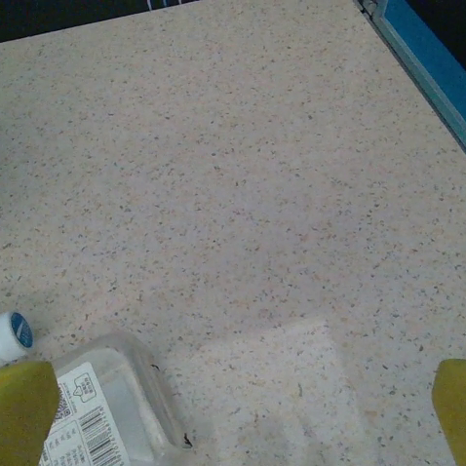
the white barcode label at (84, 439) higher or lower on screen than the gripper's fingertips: lower
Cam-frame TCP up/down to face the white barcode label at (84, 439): down
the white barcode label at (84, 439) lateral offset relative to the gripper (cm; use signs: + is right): -8
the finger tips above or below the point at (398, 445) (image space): above
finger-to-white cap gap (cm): 20
